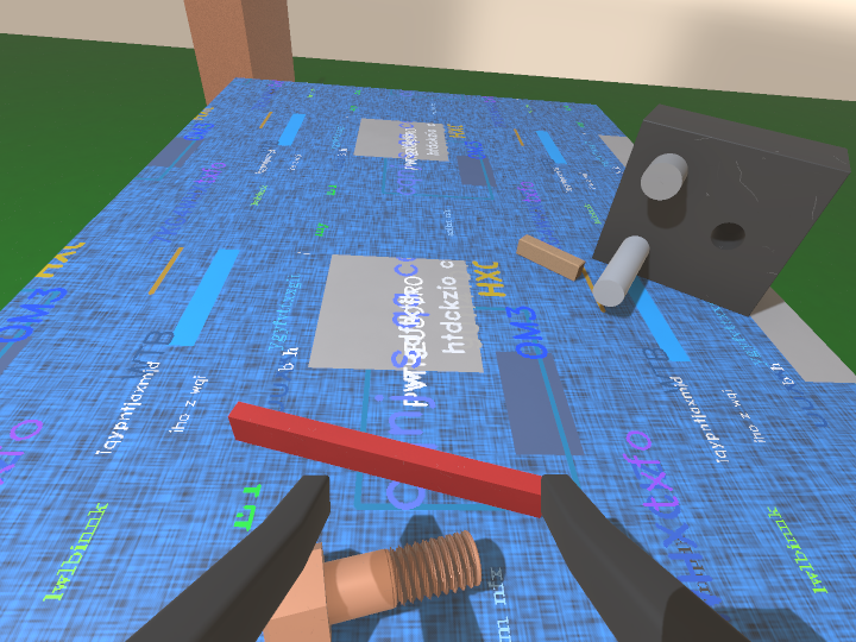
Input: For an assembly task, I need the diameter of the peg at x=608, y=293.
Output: About 2.0 centimetres.
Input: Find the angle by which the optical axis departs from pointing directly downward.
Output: About 49°.
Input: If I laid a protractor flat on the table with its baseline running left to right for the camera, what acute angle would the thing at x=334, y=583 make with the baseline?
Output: About 15°.
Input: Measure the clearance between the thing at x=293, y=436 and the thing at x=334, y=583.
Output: About 2.3 centimetres.
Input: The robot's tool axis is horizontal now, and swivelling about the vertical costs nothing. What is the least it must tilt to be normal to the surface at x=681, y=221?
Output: About 0°.
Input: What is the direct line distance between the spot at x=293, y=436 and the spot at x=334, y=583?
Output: About 7.0 centimetres.
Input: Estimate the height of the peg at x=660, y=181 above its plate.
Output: About 2.0 centimetres.
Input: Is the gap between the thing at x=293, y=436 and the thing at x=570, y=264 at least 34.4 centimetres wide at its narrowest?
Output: No.
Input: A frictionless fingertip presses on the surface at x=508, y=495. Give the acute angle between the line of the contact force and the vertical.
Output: About 90°.
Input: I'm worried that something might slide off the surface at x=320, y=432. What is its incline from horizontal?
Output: About 1°.
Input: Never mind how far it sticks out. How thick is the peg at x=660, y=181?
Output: About 2.4 centimetres.
